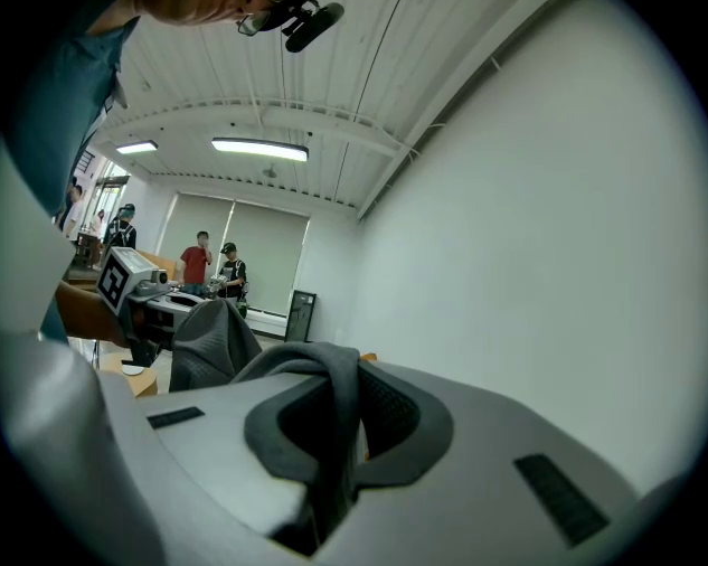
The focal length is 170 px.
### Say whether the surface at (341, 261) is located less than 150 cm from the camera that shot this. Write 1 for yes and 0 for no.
0

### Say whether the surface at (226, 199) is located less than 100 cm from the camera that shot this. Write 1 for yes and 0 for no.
0

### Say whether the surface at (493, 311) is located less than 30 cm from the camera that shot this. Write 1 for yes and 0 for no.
0

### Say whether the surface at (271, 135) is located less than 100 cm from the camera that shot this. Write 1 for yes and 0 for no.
0

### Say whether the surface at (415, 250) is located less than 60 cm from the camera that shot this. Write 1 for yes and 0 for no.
0

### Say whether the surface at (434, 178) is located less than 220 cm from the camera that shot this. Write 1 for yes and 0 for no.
1

